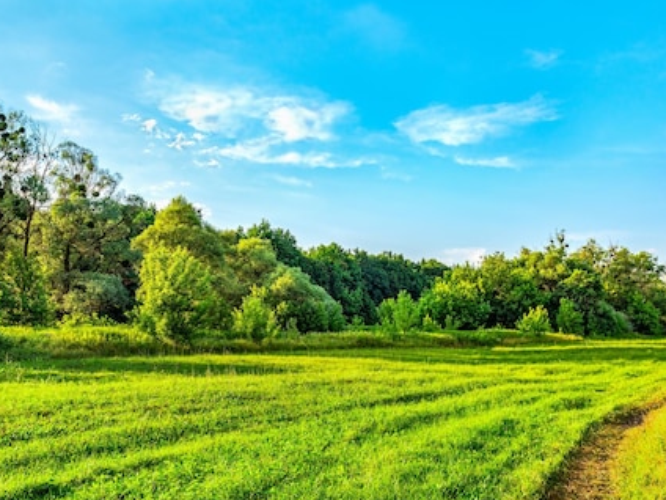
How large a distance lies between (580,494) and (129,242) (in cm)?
4983

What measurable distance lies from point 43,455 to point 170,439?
2.31 meters

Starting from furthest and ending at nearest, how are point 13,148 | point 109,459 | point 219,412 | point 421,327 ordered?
point 421,327
point 13,148
point 219,412
point 109,459

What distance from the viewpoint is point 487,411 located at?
14.9 m

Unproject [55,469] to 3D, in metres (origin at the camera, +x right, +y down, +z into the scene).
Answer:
(-4.65, 3.69, 8.97)

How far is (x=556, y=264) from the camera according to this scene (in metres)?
75.3

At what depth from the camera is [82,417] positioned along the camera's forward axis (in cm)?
1233

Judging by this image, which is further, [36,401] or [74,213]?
[74,213]

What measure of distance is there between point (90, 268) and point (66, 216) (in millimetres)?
5157

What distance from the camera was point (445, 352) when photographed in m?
37.4

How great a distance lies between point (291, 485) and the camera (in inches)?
327

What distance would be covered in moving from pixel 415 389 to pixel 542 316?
1724 inches

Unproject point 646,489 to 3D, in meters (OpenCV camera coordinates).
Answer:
(5.24, 4.01, 8.67)

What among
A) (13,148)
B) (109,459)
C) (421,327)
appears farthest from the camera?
(421,327)

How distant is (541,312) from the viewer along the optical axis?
56858mm

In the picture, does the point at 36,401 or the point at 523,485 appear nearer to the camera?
the point at 523,485

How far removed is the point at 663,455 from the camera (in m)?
10.5

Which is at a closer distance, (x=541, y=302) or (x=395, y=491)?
(x=395, y=491)

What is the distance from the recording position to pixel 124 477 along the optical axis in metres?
8.69

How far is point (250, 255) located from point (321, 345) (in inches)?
830

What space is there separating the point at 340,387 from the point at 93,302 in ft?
102

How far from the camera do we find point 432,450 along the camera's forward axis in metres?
10.4

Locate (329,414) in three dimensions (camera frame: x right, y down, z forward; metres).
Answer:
(-0.09, 4.27, 13.68)
